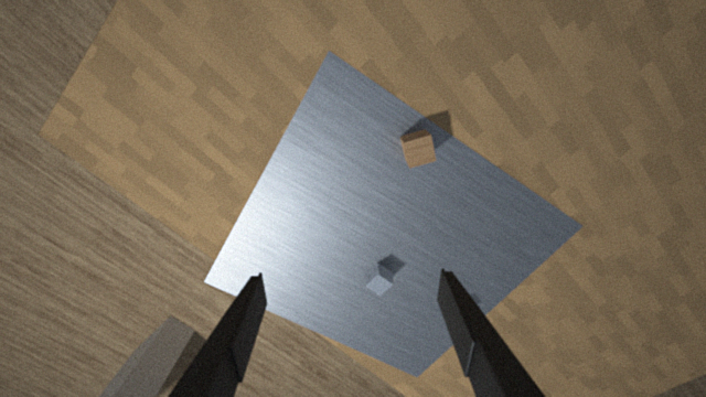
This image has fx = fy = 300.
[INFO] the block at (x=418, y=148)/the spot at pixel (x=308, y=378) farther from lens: spot at pixel (x=308, y=378)
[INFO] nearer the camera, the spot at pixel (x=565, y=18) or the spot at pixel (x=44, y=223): spot at pixel (x=565, y=18)
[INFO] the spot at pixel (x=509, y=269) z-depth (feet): 1.7
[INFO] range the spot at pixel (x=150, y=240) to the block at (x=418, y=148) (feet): 4.3
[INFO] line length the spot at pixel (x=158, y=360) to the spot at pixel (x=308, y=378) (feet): 2.4
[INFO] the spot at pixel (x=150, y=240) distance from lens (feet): 4.2
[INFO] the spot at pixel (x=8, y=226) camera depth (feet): 4.1
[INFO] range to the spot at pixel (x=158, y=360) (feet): 4.2
